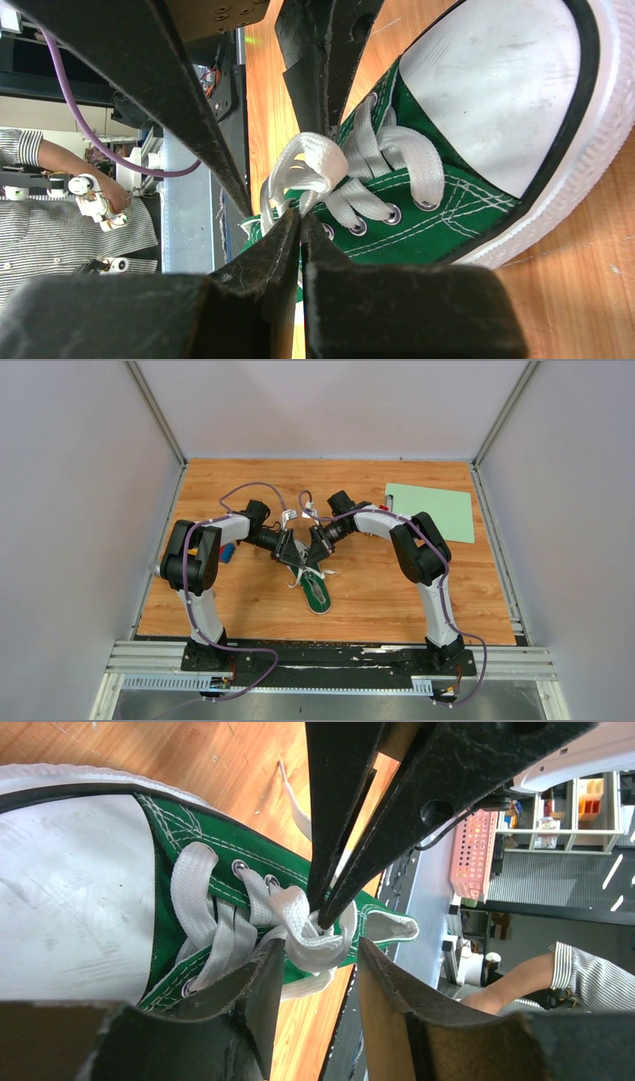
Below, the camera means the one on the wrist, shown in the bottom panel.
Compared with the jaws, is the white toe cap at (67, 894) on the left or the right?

Left

